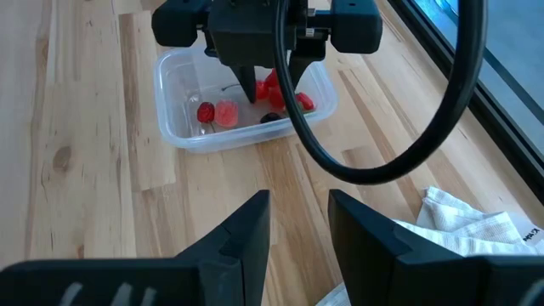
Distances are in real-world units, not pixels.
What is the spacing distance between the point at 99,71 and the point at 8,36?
13.5 cm

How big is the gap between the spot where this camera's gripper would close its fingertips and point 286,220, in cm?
16.7

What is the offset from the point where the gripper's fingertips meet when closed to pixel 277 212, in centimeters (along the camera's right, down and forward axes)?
(-0.8, 3.8, 16.3)

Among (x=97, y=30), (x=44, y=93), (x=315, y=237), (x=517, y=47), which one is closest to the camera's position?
(x=315, y=237)

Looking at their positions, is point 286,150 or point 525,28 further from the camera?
point 525,28

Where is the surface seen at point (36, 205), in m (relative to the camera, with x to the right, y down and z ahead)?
(-0.225, 0.047, 0.258)

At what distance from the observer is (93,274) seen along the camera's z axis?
0.116ft

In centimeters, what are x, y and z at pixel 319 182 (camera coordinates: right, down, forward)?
(4.7, 2.8, 29.1)

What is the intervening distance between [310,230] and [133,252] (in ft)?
0.54

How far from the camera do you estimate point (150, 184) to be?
276 mm

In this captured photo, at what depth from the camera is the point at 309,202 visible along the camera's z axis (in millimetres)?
280

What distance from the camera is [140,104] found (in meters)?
0.32

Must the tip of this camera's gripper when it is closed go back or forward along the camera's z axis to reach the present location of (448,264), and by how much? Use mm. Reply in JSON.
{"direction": "back", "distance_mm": 67}

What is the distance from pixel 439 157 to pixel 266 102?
0.696 feet

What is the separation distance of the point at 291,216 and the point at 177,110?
17.0cm

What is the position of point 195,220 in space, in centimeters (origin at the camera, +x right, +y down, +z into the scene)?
(-7.5, 6.2, 26.3)

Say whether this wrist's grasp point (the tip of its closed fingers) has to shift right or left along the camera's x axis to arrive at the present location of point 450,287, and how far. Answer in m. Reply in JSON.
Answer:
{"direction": "right", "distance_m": 0.016}

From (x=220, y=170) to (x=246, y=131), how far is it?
5.3cm

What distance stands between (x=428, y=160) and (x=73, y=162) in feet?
1.26

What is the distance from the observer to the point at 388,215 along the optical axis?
0.28 m

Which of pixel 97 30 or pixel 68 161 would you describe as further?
pixel 97 30

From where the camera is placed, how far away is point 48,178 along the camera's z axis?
0.27m

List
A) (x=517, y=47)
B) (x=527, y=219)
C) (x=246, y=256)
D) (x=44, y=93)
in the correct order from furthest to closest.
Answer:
(x=517, y=47), (x=44, y=93), (x=527, y=219), (x=246, y=256)

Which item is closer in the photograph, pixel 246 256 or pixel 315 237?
pixel 246 256

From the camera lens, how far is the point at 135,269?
0.115 feet

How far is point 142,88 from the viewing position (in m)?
0.33

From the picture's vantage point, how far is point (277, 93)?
0.32 m
